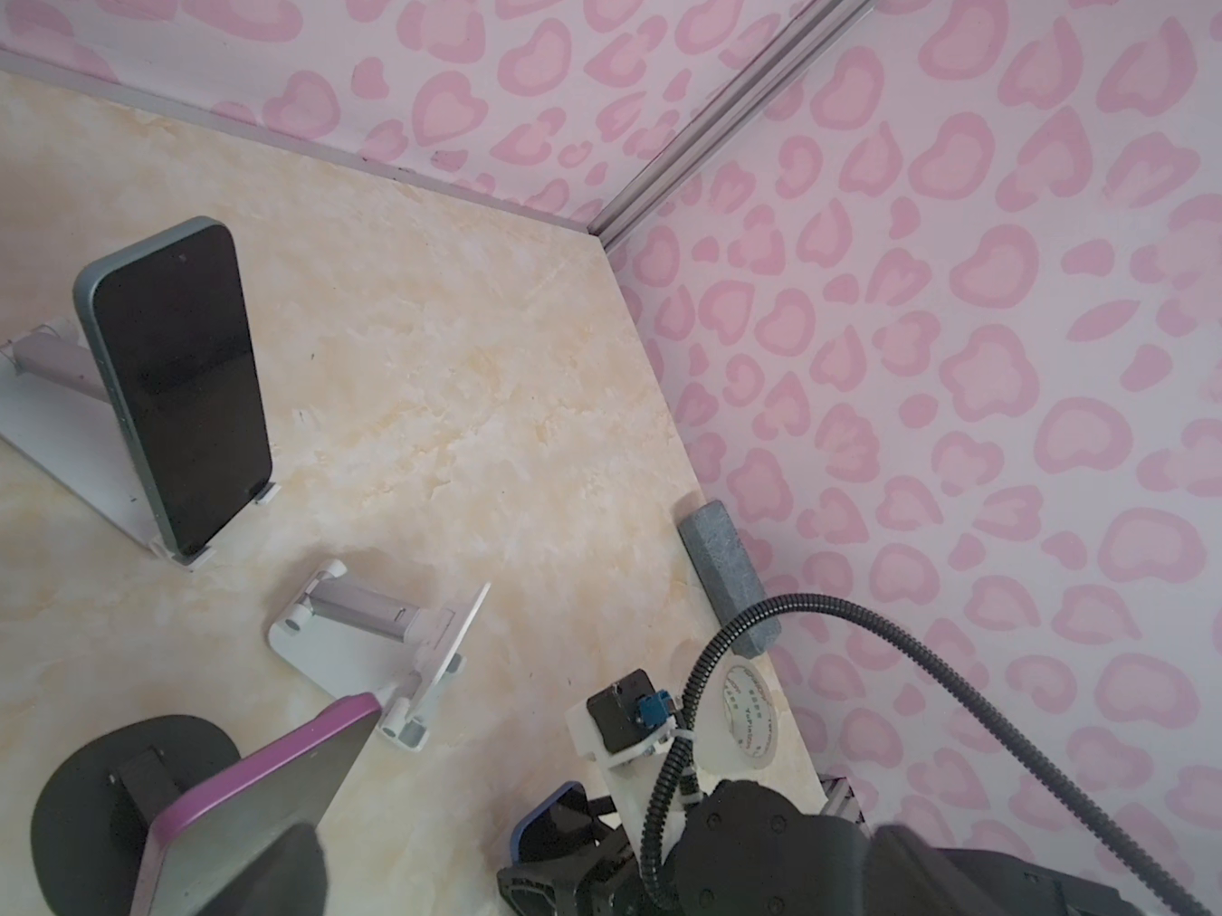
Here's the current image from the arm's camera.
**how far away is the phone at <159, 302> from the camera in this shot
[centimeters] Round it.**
24

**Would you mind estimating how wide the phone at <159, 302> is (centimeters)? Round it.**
7

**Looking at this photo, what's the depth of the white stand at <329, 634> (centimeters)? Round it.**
36

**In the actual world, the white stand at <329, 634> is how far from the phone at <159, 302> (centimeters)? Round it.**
19

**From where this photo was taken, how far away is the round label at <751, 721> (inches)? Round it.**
23

